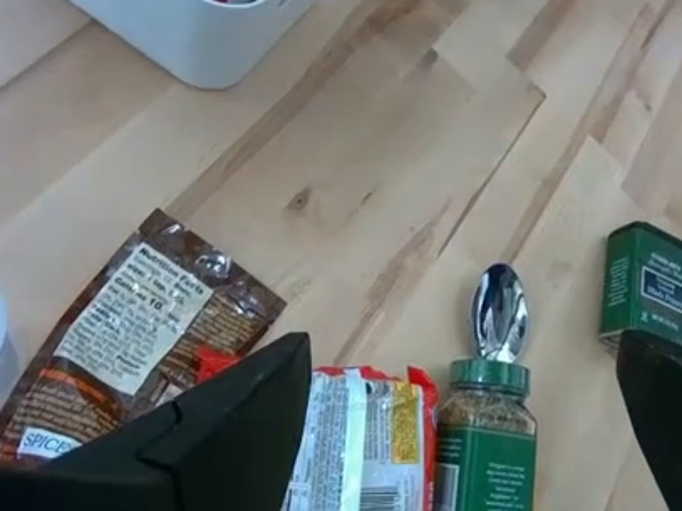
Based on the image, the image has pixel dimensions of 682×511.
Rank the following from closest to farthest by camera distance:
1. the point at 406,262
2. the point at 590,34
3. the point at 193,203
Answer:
the point at 193,203
the point at 406,262
the point at 590,34

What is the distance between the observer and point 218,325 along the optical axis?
0.896 feet

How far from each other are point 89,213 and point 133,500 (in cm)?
24.8

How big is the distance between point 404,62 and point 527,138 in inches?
4.00

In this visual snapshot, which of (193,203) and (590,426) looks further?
(590,426)

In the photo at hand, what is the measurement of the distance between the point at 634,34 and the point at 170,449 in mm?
522

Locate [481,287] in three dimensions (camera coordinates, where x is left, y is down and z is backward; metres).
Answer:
(-0.083, 0.019, -0.311)

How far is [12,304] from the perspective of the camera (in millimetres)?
259

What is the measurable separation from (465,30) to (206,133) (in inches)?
8.07

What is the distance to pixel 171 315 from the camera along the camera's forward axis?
0.265 m

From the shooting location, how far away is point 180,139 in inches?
11.89

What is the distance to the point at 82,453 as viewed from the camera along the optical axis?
66mm

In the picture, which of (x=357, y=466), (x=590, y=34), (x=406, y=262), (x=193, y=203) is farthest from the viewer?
(x=590, y=34)

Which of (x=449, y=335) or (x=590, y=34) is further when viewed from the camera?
(x=590, y=34)

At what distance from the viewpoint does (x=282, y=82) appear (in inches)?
13.01

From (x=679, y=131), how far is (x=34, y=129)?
46.3cm

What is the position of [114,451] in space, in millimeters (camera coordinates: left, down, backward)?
(25, 22, -65)

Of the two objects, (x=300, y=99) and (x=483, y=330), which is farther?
(x=300, y=99)

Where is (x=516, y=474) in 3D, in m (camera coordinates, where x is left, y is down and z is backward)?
(-0.086, 0.108, -0.255)

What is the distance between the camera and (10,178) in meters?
0.274

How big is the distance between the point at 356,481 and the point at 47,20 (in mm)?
277

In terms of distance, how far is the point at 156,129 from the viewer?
0.985 feet

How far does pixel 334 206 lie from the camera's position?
1.039 ft
